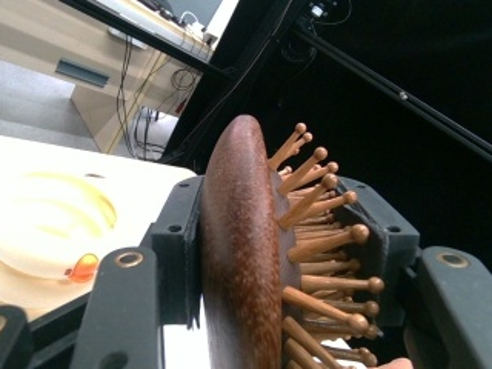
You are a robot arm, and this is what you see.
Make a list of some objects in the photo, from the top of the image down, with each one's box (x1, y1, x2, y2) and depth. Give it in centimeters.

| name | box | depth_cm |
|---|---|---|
| black cable | [115, 37, 135, 157] | 157.6 |
| black cable | [155, 68, 198, 114] | 166.9 |
| black cable | [132, 106, 165, 161] | 194.9 |

